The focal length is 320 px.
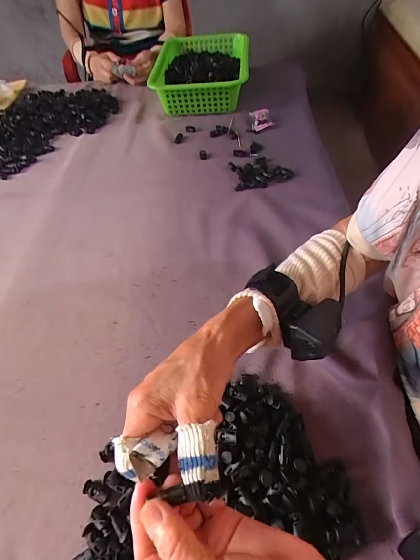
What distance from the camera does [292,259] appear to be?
332 mm

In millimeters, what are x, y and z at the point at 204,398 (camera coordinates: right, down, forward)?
(-4, 80, 214)

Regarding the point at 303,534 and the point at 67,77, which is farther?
the point at 67,77

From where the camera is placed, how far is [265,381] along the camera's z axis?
1.200 feet

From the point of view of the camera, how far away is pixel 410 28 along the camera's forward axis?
1247 mm

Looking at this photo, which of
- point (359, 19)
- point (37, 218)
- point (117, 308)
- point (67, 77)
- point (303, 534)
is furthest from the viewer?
point (359, 19)

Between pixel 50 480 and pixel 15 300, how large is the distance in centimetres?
25.2

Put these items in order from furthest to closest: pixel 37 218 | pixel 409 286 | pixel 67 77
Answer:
pixel 67 77 > pixel 37 218 > pixel 409 286

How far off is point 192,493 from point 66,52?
127.6cm

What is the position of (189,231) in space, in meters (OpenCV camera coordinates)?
(-0.034, -0.082, 0.533)

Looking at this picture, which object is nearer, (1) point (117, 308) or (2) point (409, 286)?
(2) point (409, 286)

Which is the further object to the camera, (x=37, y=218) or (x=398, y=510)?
(x=37, y=218)

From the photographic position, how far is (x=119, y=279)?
475mm

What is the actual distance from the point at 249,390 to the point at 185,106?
662 millimetres

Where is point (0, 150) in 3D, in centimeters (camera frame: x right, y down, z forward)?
(-45.5, -28.0, 68.6)

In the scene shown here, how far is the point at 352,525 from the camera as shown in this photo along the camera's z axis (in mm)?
271

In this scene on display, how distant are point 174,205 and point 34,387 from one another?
1.129 ft

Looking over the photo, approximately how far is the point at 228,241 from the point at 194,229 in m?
0.062

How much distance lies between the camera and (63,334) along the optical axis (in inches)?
16.66

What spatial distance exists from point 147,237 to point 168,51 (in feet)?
1.947

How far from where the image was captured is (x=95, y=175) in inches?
23.95

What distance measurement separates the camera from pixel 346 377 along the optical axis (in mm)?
352

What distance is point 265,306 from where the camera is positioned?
0.909 ft
